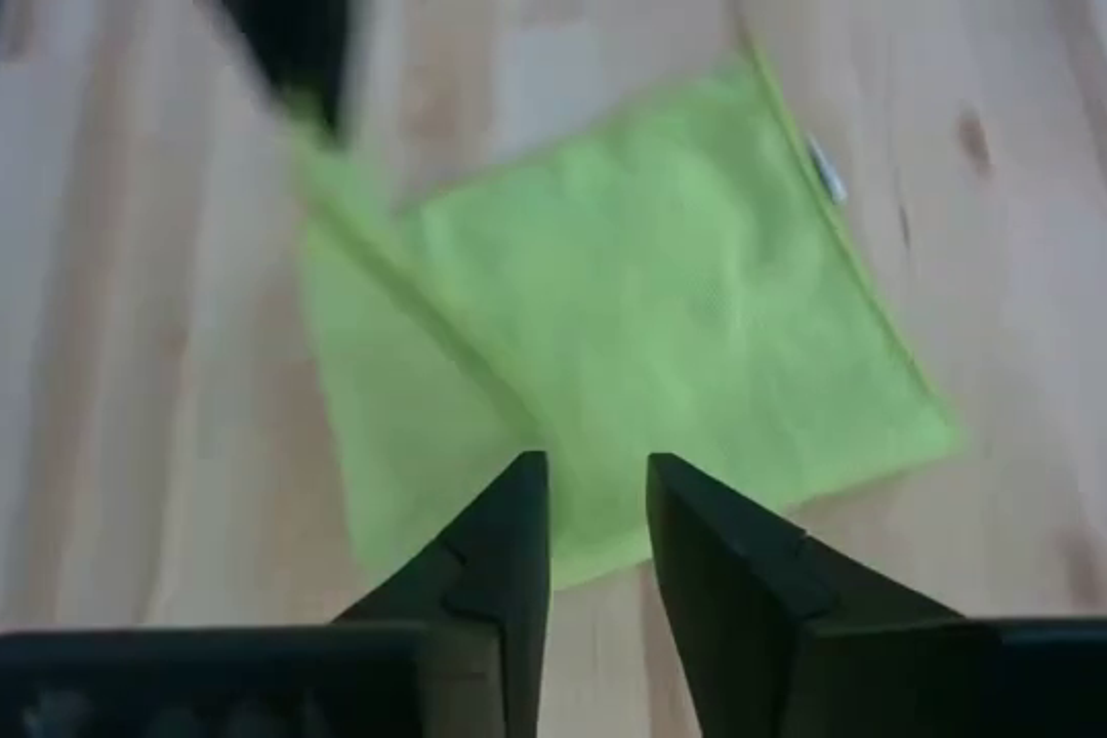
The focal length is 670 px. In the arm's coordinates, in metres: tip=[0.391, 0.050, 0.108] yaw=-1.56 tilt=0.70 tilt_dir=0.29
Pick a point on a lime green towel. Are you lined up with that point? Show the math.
Lime green towel: at (609, 310)
Going straight down, the gripper lands at: (663, 530)
Offset right in the picture ≈ -0.015 m
Offset up in the picture ≈ 0.076 m
Picture right, in the arm's axes = (cos(yaw), sin(yaw)) = (cos(-1.56), sin(-1.56)) = (0.011, -1.000)
Picture up, in the arm's axes = (-sin(yaw), cos(yaw)) = (1.000, 0.011)
Move = offset right × picture right + offset up × picture up = -0.015 × (0.011, -1.000) + 0.076 × (1.000, 0.011) = (0.076, 0.016) m
Target = tip + move = (0.391, 0.050) + (0.076, 0.016) = (0.467, 0.066) m
Distance to move = √(0.076² + 0.016²) = 0.078 m
Lined up (within 0.02 m)? 0.078 ≥ 0.02, so no
